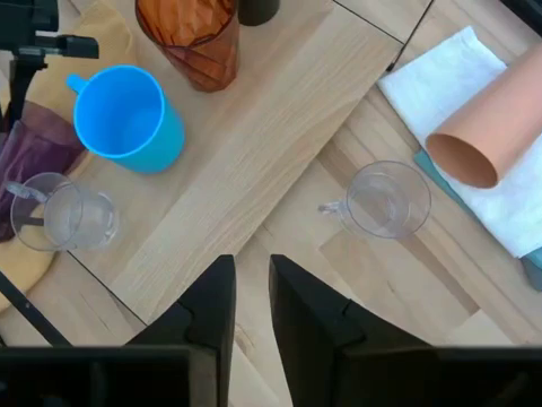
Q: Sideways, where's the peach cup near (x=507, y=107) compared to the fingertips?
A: 251 millimeters to the right
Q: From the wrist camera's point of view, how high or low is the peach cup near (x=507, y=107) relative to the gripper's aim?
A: 23 millimeters up
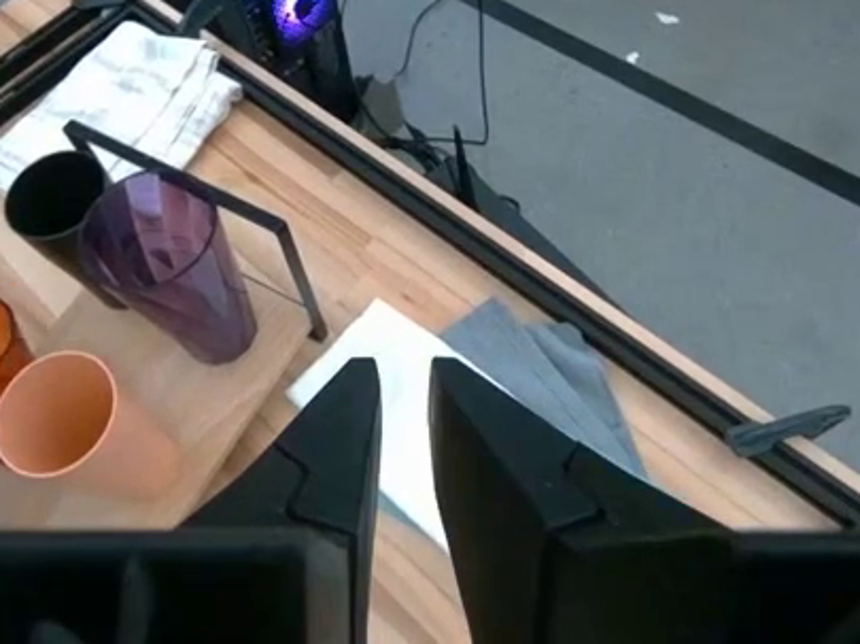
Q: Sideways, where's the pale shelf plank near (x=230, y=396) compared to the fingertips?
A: 101 millimeters to the left
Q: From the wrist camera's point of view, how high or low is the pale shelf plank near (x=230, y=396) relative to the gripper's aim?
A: 228 millimeters down
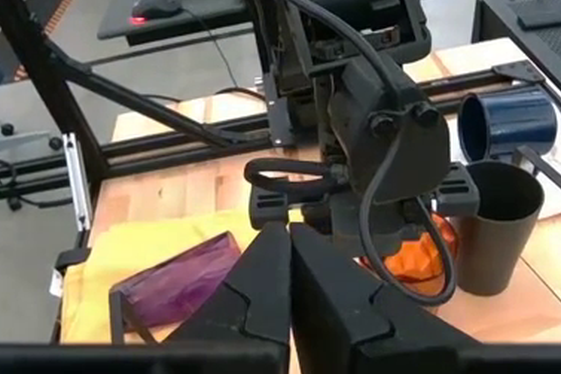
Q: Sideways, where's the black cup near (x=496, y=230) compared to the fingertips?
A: 206 millimeters to the right
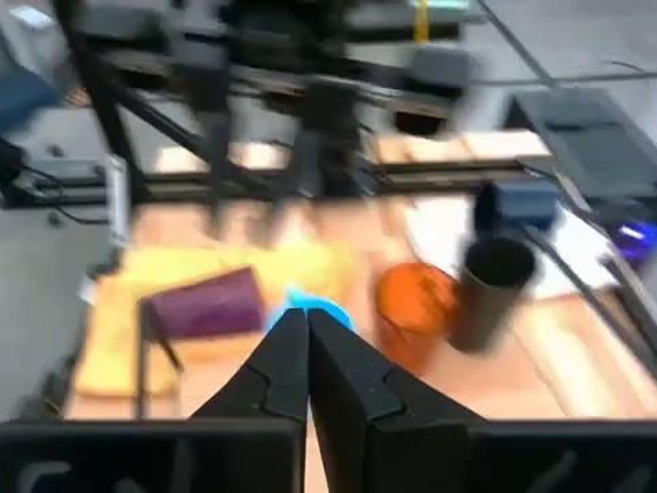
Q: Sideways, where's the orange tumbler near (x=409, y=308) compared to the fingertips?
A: 129 millimeters to the right
